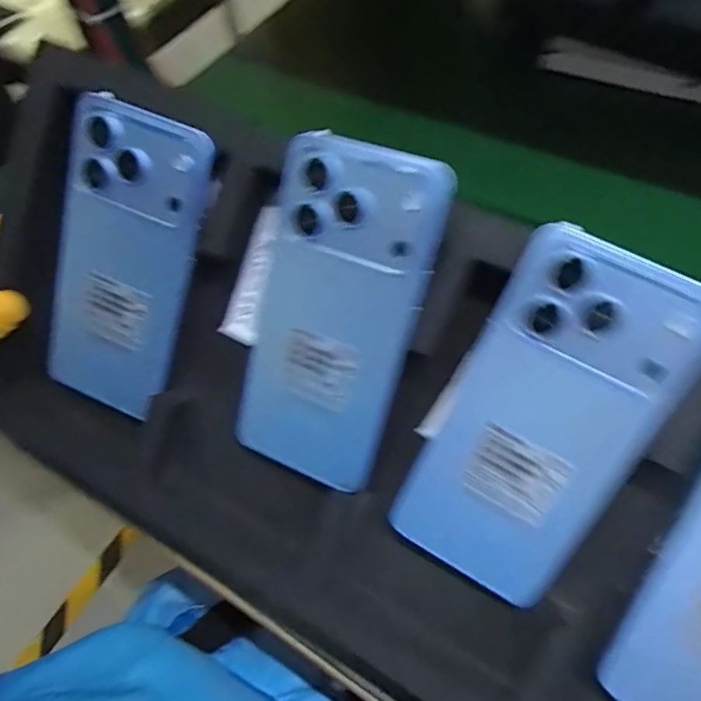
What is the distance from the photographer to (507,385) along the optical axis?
0.235 meters

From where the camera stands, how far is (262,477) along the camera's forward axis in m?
0.298

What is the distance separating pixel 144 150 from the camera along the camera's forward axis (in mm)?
265

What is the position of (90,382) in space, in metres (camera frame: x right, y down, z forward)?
(-0.155, 0.019, 0.317)

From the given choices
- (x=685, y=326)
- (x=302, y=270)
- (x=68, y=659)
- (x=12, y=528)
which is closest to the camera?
(x=685, y=326)

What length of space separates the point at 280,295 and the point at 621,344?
0.158 m

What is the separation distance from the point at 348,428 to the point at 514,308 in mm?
98

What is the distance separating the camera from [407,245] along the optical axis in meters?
0.231

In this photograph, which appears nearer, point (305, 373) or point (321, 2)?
point (305, 373)

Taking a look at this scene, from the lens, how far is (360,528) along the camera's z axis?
28.2 centimetres

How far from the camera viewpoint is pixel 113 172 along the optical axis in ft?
0.890

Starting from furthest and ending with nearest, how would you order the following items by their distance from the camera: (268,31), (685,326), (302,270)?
(268,31) > (302,270) > (685,326)

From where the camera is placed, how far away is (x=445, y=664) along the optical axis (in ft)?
0.883

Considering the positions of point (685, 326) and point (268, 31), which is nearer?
point (685, 326)

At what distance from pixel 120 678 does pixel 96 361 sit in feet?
0.609

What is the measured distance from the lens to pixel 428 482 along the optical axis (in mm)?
255

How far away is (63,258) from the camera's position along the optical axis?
0.295 meters

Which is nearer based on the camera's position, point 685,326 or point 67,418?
point 685,326

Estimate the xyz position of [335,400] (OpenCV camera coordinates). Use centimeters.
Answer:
(-0.8, 2.5, 26.4)

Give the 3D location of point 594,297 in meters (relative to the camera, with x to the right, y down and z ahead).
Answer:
(0.099, -0.022, 0.216)

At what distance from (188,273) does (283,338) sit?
0.207ft

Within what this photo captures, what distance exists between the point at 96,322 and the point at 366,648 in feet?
0.756

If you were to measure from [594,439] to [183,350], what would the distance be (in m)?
0.215
